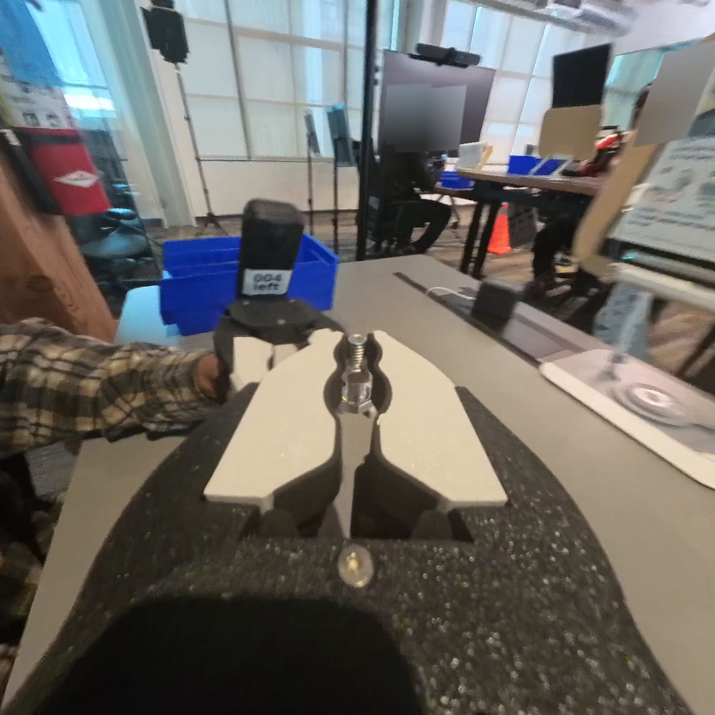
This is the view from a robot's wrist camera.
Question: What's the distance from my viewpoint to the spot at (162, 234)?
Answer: Estimated at 369.8 centimeters.

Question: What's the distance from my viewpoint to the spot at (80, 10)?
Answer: Estimated at 294.0 centimeters.

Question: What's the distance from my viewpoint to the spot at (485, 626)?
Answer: Estimated at 4.3 centimeters.

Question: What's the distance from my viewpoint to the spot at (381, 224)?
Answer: Estimated at 243.8 centimeters.

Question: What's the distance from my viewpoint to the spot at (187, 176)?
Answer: Estimated at 398.9 centimeters.

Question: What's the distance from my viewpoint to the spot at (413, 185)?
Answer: Estimated at 237.4 centimeters.

